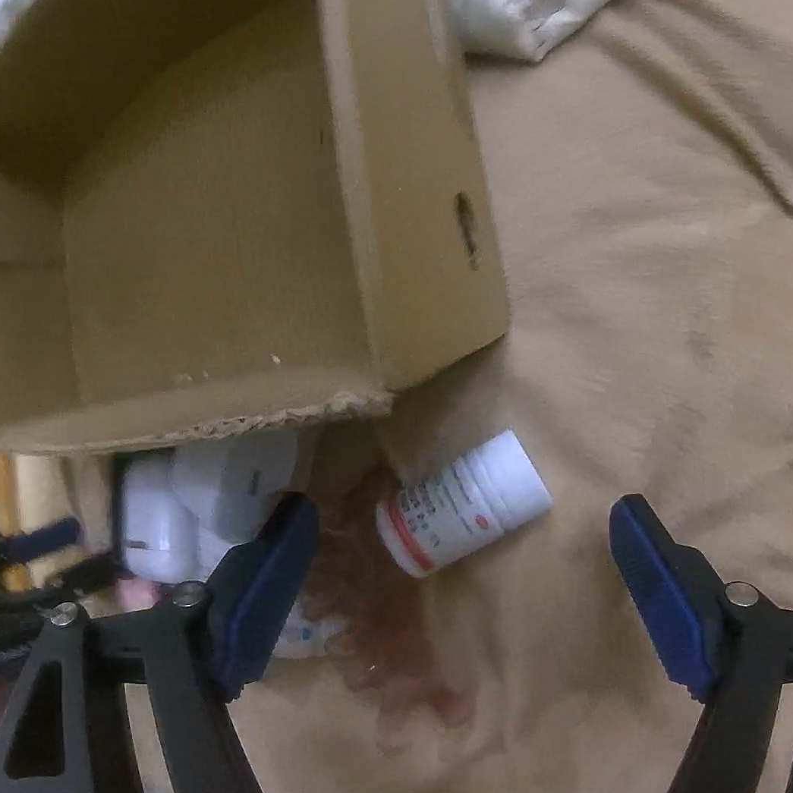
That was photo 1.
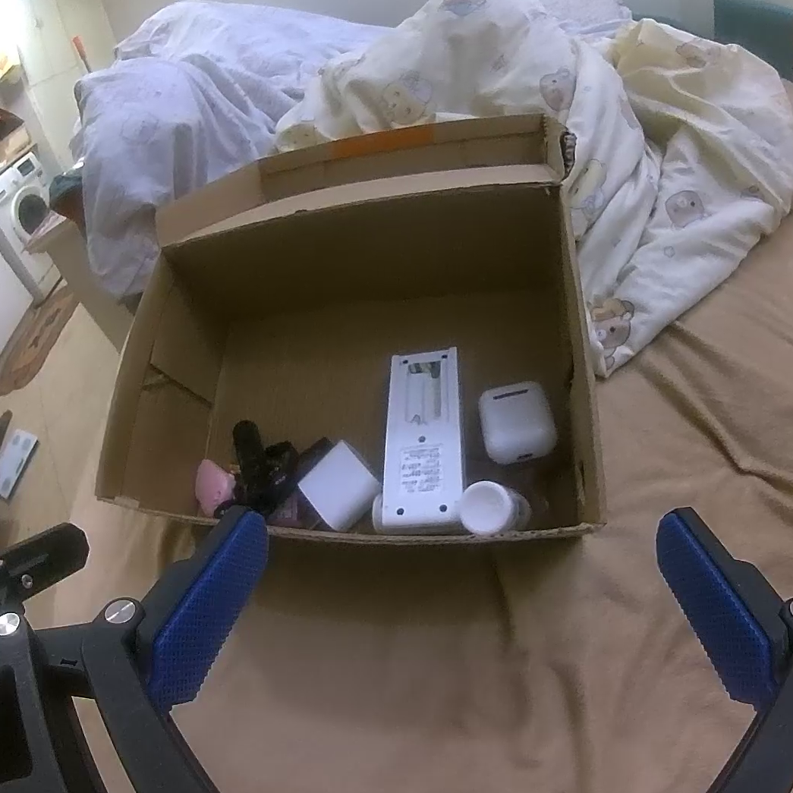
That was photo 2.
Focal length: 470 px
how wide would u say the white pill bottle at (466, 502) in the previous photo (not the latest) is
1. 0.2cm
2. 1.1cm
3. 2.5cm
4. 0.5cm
3
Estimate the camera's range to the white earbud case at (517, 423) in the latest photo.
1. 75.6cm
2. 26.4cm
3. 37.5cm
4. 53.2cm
2
